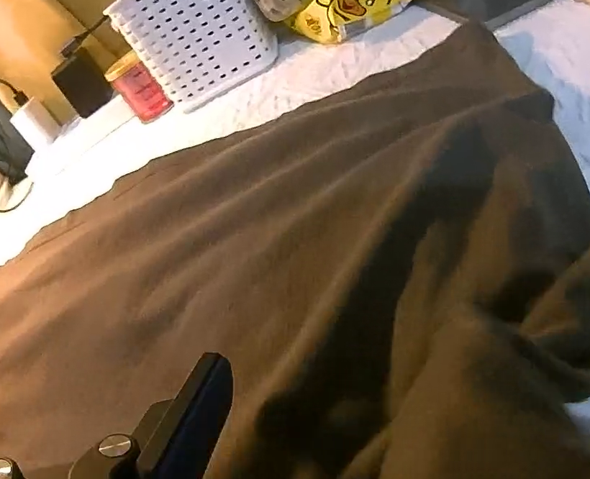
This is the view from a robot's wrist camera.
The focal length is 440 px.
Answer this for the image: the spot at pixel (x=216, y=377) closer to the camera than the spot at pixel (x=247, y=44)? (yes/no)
yes

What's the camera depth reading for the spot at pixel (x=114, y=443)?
Estimated at 0.076 m.

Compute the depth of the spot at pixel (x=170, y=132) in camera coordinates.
Looks like 0.346 m.

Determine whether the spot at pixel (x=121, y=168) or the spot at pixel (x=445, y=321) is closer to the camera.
I'd say the spot at pixel (x=445, y=321).

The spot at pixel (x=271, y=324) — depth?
Roughly 0.150 m.

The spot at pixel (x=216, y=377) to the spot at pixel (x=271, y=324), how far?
roughly 0.049 m

